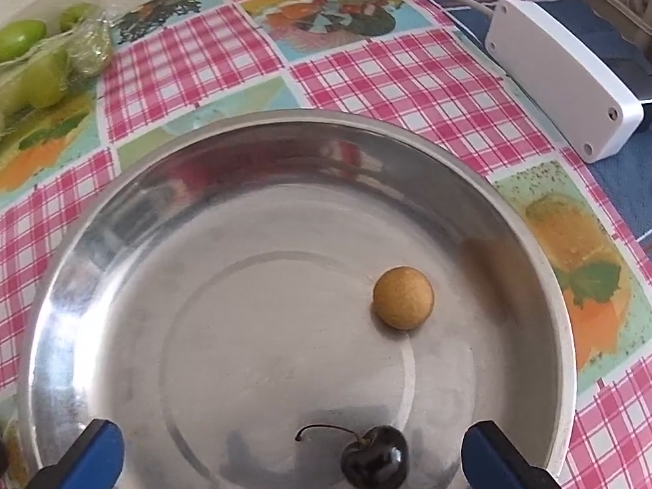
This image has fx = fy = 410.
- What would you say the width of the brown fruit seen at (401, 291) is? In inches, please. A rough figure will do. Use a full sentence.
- The brown fruit seen at (401, 291) is roughly 1 inch across.
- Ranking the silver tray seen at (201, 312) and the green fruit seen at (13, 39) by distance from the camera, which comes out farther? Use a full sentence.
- Seen from the camera, of the silver tray seen at (201, 312) and the green fruit seen at (13, 39) the further one is the green fruit.
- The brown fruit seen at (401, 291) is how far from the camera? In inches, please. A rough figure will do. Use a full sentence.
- The brown fruit seen at (401, 291) sits 6 inches from the camera.
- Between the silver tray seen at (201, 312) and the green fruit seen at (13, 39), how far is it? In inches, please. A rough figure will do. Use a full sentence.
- A string stretched from the green fruit seen at (13, 39) to the silver tray seen at (201, 312) would measure 11 inches.
